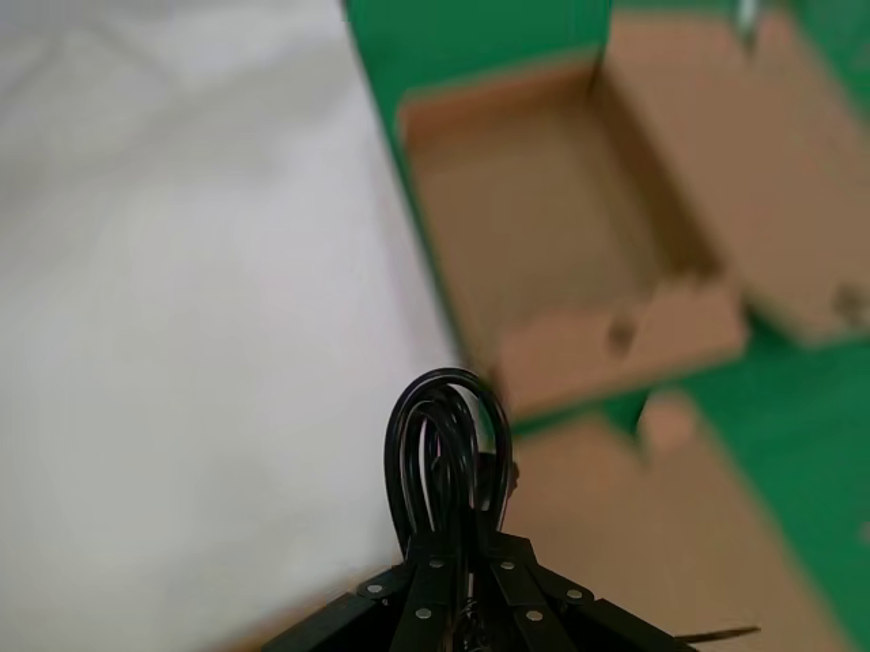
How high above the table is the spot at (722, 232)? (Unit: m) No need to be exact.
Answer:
0.05 meters
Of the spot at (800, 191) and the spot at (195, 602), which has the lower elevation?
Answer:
The spot at (195, 602)
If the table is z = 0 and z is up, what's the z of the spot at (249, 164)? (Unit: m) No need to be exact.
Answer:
0.00 meters
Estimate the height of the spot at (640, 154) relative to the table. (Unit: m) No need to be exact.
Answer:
0.03 meters
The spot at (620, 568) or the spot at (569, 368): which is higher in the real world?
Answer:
The spot at (569, 368)
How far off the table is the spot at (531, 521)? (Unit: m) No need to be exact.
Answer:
0.03 meters
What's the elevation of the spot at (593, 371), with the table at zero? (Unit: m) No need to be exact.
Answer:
0.05 meters
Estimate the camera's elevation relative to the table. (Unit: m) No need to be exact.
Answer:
0.38 meters
